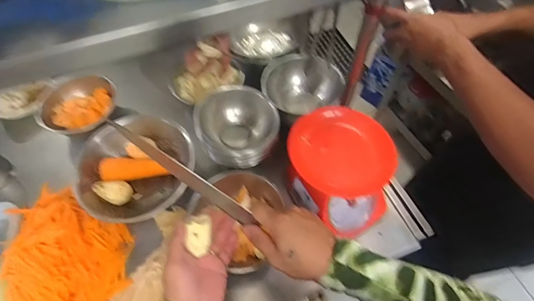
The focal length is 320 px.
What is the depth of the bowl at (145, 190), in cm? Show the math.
Endpoints: (75, 167), (195, 167)
Real size: about 24.4 cm
Size in pixels = 195 - 75 = 120 px
Depth = focal length * real size / size in pixels = 320 * 24.4 / 120 = 65.1 cm
